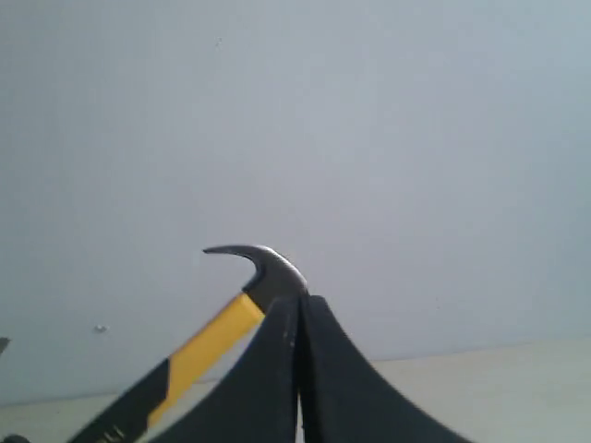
> Work out how far the surface at <437, 186> is from the camera's viewpoint. Answer in millimeters. Just the number.
625
> Tell me if the surface at <326, 99> is beyond 400mm from the camera. True or false?
true
> Quick one: the surface at <342, 363> or the surface at <265, 205>, which is farther out from the camera?
surface at <265, 205>
